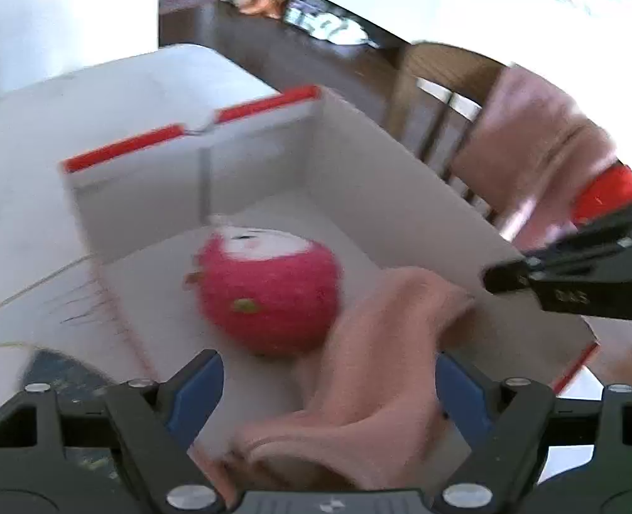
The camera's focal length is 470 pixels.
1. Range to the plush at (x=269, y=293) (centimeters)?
26
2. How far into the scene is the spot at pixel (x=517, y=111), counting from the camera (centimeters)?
62
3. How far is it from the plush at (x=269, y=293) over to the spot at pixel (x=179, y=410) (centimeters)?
15
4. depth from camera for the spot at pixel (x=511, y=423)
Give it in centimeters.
8
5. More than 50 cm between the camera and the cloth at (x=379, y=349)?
No.
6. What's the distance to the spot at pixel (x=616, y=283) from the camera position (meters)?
0.18
